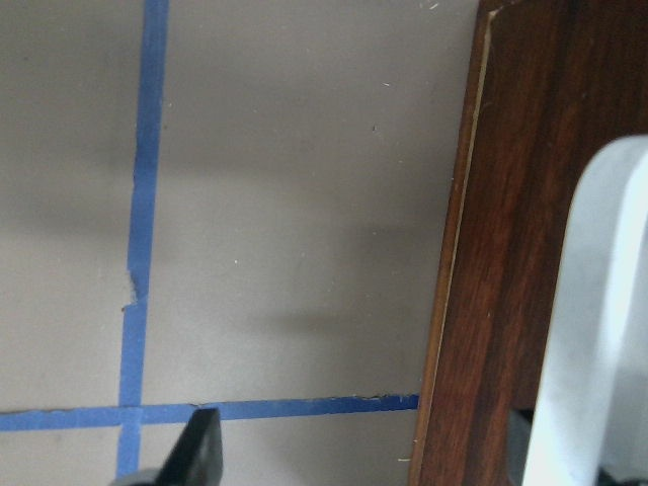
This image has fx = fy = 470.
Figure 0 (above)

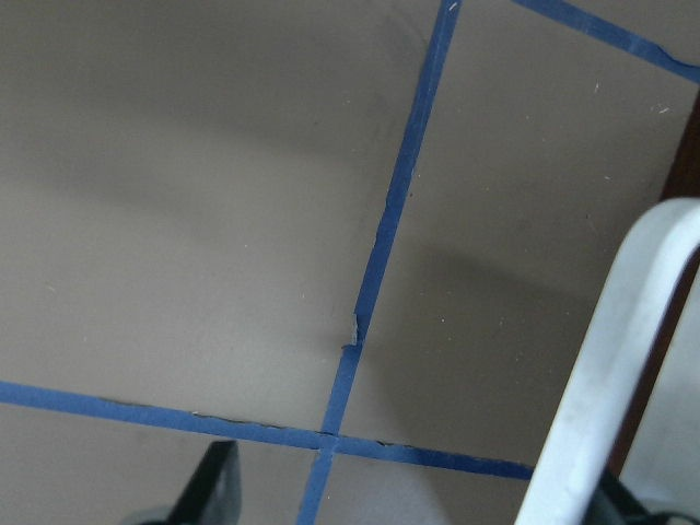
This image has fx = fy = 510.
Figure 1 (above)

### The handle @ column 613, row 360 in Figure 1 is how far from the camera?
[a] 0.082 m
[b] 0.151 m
[b]

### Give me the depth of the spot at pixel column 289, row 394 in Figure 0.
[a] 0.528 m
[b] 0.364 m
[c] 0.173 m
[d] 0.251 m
[d]

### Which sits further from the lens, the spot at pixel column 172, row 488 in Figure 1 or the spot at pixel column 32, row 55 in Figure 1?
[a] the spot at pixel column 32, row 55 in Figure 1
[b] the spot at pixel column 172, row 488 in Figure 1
[b]

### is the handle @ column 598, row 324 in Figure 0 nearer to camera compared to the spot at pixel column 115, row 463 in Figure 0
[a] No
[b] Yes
[b]

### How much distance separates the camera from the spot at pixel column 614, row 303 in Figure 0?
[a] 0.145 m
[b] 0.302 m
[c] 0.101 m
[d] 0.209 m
[c]

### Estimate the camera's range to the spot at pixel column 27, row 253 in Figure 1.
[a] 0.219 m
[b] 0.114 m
[a]

